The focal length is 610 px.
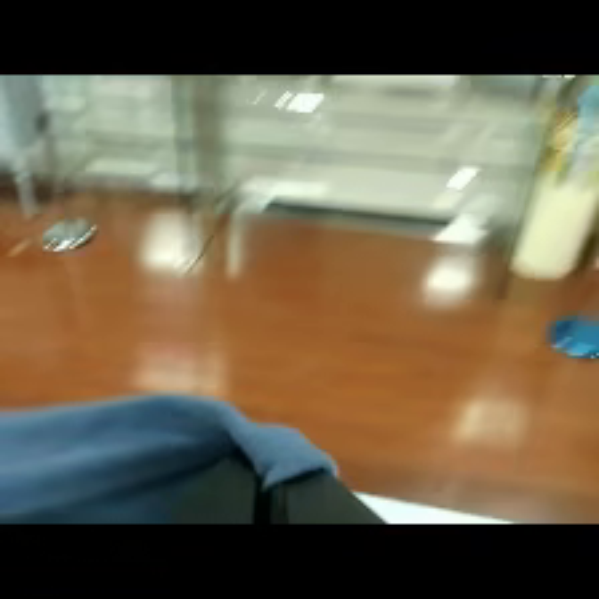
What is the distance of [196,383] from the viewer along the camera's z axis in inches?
40.44

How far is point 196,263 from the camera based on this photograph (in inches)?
51.58

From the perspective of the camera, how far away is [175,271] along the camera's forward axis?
4.233 ft

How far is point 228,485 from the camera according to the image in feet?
0.49

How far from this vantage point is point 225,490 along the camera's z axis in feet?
0.48

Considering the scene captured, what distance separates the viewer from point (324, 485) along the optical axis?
152mm
